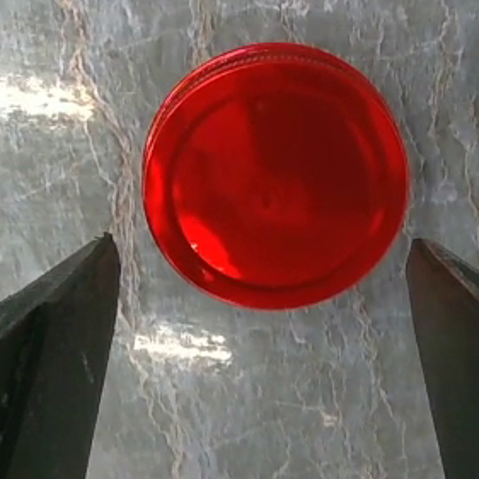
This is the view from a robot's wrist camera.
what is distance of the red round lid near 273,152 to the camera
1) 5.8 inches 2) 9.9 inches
1
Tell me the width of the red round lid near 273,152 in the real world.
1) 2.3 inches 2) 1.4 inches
1
